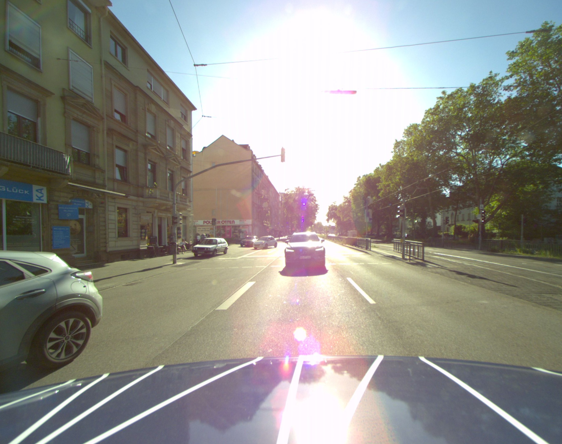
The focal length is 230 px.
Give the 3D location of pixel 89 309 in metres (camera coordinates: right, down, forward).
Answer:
(-2.67, 1.24, 3.48)

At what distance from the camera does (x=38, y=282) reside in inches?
124

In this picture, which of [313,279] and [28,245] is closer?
[313,279]

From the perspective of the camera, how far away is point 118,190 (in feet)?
49.8

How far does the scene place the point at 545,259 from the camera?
11.7 metres

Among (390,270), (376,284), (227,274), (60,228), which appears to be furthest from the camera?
(60,228)

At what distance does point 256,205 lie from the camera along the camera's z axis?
53.7 meters

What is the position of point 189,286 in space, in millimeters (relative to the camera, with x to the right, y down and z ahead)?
(-3170, 2275, 8365)

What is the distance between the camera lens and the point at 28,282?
3.00 metres

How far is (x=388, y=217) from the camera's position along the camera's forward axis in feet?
213

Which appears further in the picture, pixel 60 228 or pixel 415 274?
pixel 60 228

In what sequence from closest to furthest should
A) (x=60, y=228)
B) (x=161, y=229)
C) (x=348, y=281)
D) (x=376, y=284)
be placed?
(x=376, y=284)
(x=348, y=281)
(x=60, y=228)
(x=161, y=229)

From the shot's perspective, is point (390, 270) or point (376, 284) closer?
point (376, 284)

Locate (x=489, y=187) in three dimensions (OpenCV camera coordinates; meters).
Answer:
(25.83, -4.30, 27.07)

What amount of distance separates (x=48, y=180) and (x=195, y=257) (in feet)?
30.2

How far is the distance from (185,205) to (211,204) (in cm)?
3252

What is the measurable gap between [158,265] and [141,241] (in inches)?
148

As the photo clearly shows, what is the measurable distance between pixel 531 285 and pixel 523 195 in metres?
39.4

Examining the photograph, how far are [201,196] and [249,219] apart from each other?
464 inches

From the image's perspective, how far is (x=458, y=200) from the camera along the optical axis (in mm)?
40087

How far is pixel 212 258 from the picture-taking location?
1816 cm

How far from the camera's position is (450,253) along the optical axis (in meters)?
16.2

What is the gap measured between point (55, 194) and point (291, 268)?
11.2 metres
